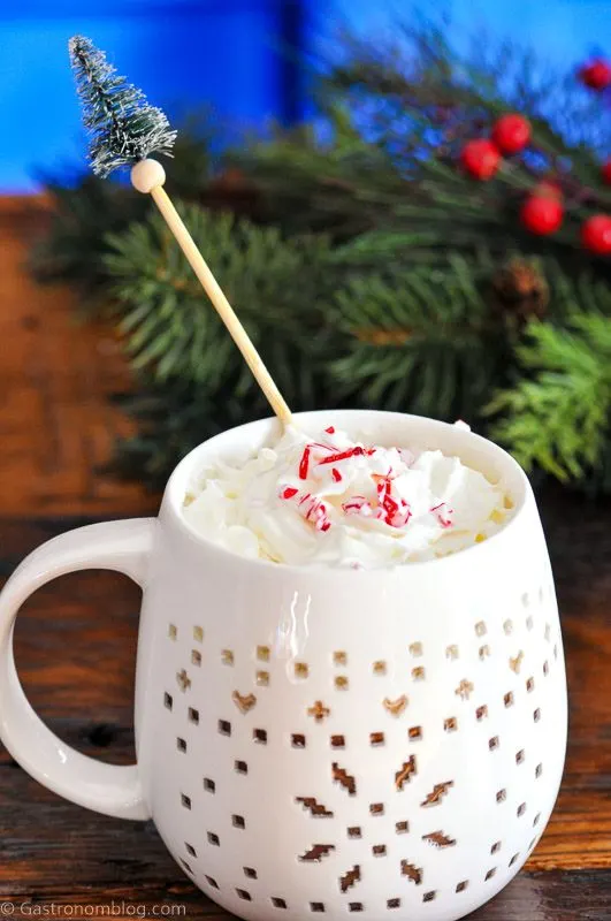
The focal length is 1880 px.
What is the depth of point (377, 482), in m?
0.425
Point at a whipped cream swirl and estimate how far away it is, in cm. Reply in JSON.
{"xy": [344, 504], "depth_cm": 42.2}
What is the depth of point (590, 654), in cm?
54.6
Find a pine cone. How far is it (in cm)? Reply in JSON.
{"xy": [519, 291], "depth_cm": 61.0}
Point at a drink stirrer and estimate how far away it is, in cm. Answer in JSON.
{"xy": [134, 146], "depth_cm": 42.2}
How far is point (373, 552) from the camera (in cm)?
40.7
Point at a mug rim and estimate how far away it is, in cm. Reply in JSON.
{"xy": [336, 416], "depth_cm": 46.2}
